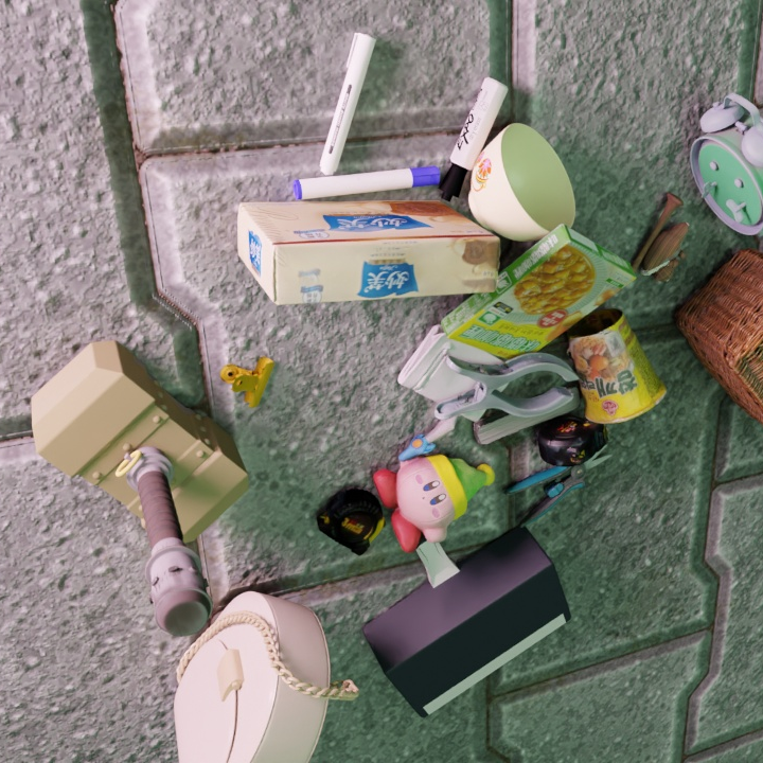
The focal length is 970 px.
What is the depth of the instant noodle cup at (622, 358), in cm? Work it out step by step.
Opposite edges: (582, 319), (638, 416)
Real span across the line of sight ≈ 12.9 cm
Apparent span = sqrt((638 - 582)^2 + (416 - 319)^2) = 112 px
Distance from the camera = focal length * real span / apparent span = 970 * 12.9 / 112 = 111.7 cm
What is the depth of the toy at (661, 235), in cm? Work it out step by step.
Opposite edges: (680, 199), (643, 275)
Real span across the line of sight ≈ 9.6 cm
Apparent span = sqrt((680 - 643)^2 + (275 - 199)^2) = 85 px
Distance from the camera = focal length * real span / apparent span = 970 * 9.6 / 85 = 109.6 cm
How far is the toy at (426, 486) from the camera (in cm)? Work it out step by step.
Opposite edges: (483, 463), (406, 551)
Real span across the line of sight ≈ 13.3 cm
Apparent span = sqrt((483 - 406)^2 + (551 - 463)^2) = 117 px
Distance from the camera = focal length * real span / apparent span = 970 * 13.3 / 117 = 110.3 cm
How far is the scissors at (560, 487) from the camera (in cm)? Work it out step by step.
Opposite edges: (520, 524), (611, 454)
Real span across the line of sight ≈ 14.1 cm
Apparent span = sqrt((611 - 520)^2 + (524 - 454)^2) = 115 px
Distance from the camera = focal length * real span / apparent span = 970 * 14.1 / 115 = 118.9 cm
